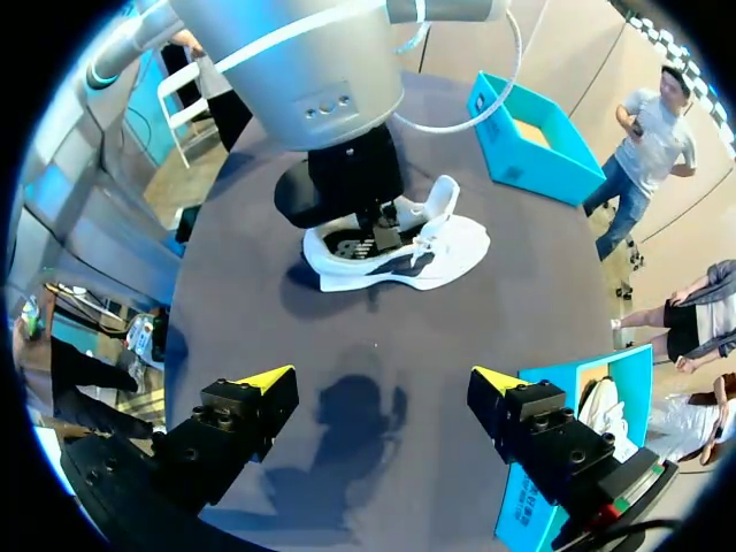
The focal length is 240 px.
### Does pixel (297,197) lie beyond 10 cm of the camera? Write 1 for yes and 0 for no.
1

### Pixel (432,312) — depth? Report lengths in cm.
37.5 cm.

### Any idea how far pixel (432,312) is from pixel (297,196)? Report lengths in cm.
26.8 cm.

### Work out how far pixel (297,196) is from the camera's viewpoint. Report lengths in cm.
19.1 cm.

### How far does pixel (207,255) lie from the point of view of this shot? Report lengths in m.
0.370 m.

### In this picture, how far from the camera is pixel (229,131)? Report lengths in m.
0.732 m.

